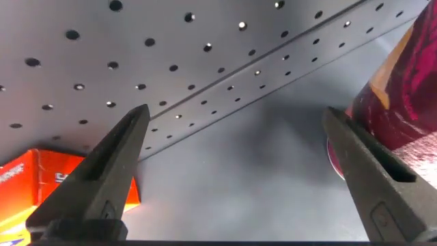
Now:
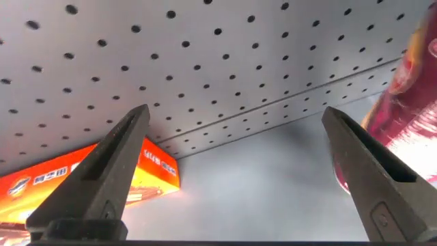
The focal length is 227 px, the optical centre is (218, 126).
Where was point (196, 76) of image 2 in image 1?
[84, 50]
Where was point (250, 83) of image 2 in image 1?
[187, 46]
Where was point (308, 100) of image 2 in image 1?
[289, 59]
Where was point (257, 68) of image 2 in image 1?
[188, 19]
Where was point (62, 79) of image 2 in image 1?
out of view
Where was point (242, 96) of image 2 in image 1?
[183, 69]
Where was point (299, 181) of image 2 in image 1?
[291, 173]
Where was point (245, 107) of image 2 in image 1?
[196, 85]
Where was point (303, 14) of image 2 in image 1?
out of view
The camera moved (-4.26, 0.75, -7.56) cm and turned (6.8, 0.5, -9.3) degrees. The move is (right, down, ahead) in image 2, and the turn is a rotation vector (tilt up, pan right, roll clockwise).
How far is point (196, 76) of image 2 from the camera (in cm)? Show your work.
Same point in image 1: (84, 50)
Lens distortion: small
Corrected for the turn = (84, 50) rotated by (-6.8, -0.5, 9.3) degrees = (98, 59)
Parallax in x = 98 − 196 = -98 px
Pixels from centre = 98 − 218 = -120 px
Depth = (focal length × move right − pixels from centre × move ahead) ÷ parallax = (227 × (-4.26) − (-120) × (-7.56)) ÷ (-98) = (-967.02 − 907.2) ÷ (-98) = -1874.22 ÷ (-98) = 19.1 cm
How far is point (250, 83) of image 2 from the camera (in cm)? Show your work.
Same point in image 1: (187, 46)
Lens distortion: small
Corrected for the turn = (187, 46) rotated by (-6.8, -0.5, 9.3) degrees = (197, 71)
Parallax in x = 197 − 250 = -53 px
Pixels from centre = 197 − 218 = -21 px
Depth = (focal length × move right − pixels from centre × move ahead) ÷ parallax = (227 × (-4.26) − (-21) × (-7.56)) ÷ (-53) = (-967.02 − 158.76) ÷ (-53) = -1125.78 ÷ (-53) = 21.2 cm
